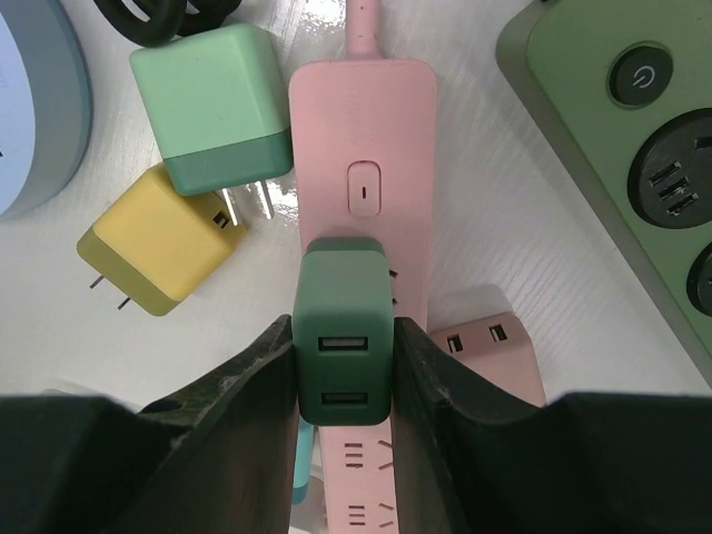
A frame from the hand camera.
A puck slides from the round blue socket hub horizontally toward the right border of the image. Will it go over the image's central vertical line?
Yes.
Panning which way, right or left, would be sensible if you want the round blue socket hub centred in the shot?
Left.
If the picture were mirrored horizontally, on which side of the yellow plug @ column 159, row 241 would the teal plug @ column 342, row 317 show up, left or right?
Left.
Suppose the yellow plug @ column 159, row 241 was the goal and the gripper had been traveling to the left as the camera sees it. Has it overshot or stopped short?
Stopped short.
